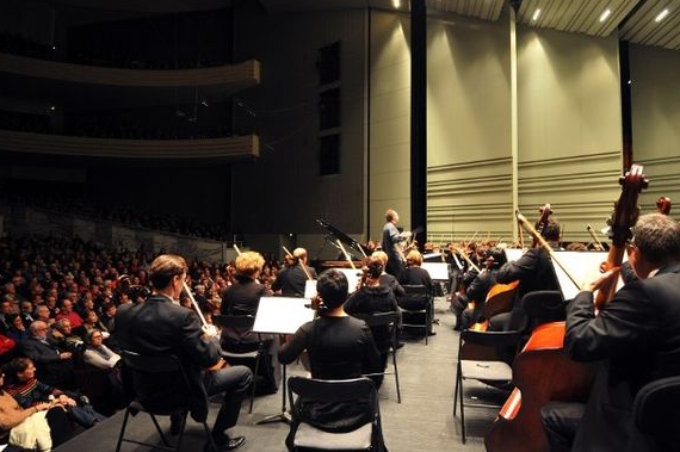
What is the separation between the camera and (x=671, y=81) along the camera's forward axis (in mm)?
11448

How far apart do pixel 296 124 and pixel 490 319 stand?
14.7m

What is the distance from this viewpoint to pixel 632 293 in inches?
67.3

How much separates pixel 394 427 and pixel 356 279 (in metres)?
2.54

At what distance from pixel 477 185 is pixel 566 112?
288 centimetres

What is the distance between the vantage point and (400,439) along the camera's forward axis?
150 inches

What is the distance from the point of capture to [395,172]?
1601 cm

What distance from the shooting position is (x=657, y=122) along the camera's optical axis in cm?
1165

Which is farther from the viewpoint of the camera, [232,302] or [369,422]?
[232,302]

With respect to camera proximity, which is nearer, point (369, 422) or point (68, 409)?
point (369, 422)

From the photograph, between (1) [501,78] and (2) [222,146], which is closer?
(1) [501,78]

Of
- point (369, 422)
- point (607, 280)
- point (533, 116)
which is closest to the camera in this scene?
point (607, 280)

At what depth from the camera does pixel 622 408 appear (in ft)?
5.70

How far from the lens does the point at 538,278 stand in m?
4.10

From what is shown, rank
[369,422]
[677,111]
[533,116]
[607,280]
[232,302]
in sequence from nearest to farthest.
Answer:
1. [607,280]
2. [369,422]
3. [232,302]
4. [677,111]
5. [533,116]

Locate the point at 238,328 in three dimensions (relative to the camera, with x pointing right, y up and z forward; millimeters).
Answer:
(-925, -929, 4649)

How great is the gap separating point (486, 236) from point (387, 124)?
4.92 m

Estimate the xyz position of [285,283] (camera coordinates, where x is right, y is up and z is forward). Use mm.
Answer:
(-638, -672, 6025)

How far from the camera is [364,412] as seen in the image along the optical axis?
9.68 ft

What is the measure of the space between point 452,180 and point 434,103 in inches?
94.7

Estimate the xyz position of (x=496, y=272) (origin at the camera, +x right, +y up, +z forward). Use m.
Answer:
(1.42, -0.42, 4.62)

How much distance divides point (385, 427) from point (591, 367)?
2176 millimetres

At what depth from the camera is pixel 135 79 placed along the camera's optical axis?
1798cm
